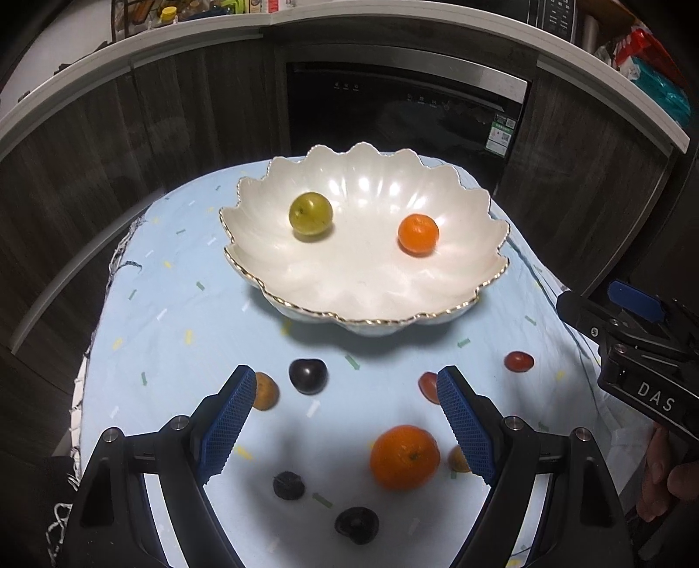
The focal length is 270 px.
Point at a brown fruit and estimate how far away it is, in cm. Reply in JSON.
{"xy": [266, 396], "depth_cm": 17.6}
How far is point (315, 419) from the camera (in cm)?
18.3
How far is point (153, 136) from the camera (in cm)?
39.3
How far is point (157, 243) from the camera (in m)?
0.293
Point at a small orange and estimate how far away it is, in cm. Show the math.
Location: (418, 234)
Edge pixels: (398, 227), (437, 242)
Size in the image = sqrt((437 - 398)^2 + (242 - 227)^2) = 42 px
True size: about 4.4 cm
Distance from the camera = focal length * true size / size in the image = 270 * 4.4 / 42 = 28.3 cm
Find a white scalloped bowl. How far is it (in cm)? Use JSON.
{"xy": [305, 279], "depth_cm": 25.6}
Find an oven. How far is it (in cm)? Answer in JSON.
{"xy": [406, 109], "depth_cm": 46.1}
